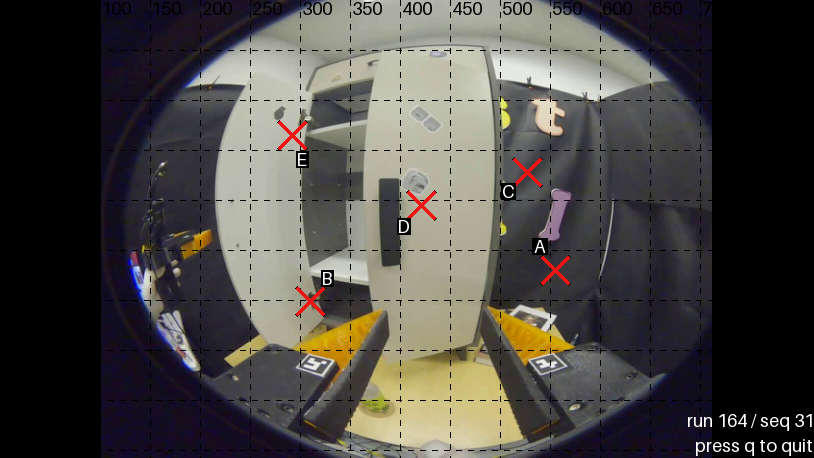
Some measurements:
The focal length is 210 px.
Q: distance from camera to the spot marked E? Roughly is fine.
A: The estimated depth of the spot marked E from the camera is 0.38 m.
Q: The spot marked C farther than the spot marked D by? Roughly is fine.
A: From the camera, the spot marked C is more distant than the spot marked D by 0.41 m.
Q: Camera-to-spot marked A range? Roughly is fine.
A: In camera coordinates, the spot marked A has a depth of 0.75 m.
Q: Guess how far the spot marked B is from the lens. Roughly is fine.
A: The spot marked B is at a depth of 0.50 m.
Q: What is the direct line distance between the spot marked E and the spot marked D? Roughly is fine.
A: The segment joining the spot marked E and the spot marked D has a length of 0.38 m.
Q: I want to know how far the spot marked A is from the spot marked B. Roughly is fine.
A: Straight-line distance, the spot marked A to the spot marked B: 1.01 m.
